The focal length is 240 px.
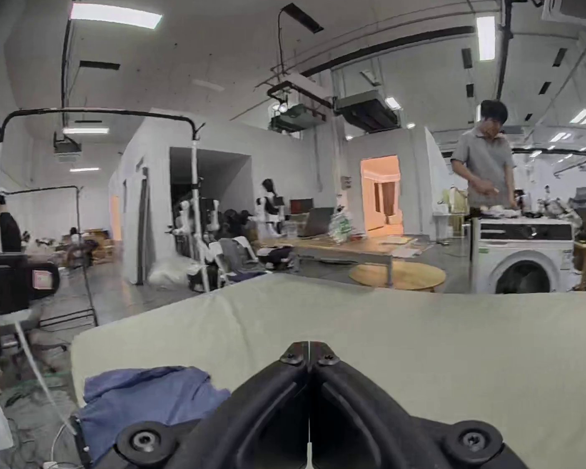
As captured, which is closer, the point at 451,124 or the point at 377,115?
the point at 377,115

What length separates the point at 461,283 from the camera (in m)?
2.442

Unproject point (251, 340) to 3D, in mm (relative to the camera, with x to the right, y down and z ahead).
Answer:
(-121, 301, 627)

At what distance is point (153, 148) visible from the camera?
349.5 centimetres

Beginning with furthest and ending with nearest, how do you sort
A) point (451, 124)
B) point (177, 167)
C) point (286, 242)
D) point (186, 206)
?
point (451, 124)
point (177, 167)
point (186, 206)
point (286, 242)

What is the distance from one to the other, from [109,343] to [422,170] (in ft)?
21.094

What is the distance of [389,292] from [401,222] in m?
5.472

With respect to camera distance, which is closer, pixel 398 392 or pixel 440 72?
pixel 398 392

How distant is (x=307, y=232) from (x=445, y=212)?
5179 millimetres

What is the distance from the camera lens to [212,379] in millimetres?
448

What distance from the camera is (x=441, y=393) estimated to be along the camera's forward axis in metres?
0.322

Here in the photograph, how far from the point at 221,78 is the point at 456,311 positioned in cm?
743.4

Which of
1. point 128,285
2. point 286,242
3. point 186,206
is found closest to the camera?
point 286,242

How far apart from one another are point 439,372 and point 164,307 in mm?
996

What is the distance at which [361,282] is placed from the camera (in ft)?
5.166

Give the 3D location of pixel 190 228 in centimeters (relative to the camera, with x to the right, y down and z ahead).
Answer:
(-134.9, -7.9, 295.6)

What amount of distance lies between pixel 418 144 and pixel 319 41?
11.941ft

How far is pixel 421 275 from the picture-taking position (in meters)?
1.604

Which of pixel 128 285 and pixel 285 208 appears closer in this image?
pixel 128 285

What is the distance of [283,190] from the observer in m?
5.697

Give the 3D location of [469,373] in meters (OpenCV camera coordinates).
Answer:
(0.373, 0.297, 0.351)

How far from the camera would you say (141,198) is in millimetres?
3356

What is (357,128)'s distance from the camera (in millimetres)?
6174
